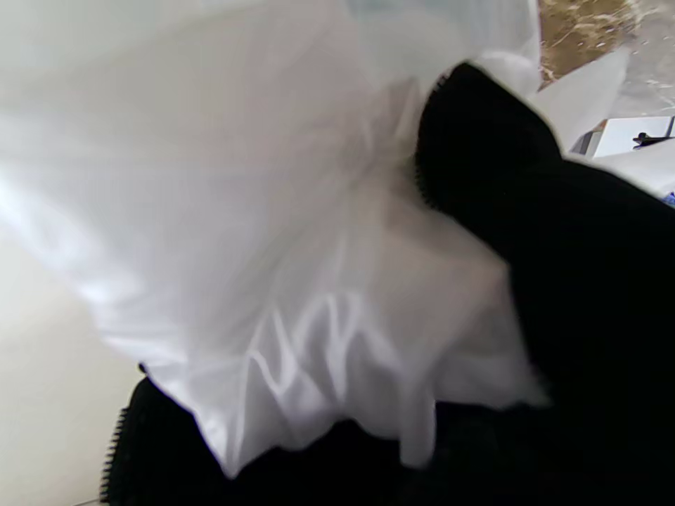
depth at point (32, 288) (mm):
425
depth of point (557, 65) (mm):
516
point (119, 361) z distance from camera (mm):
483
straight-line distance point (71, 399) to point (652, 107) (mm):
950
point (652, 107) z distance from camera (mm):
608
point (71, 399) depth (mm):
465
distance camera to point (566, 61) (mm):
501
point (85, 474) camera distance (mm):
489
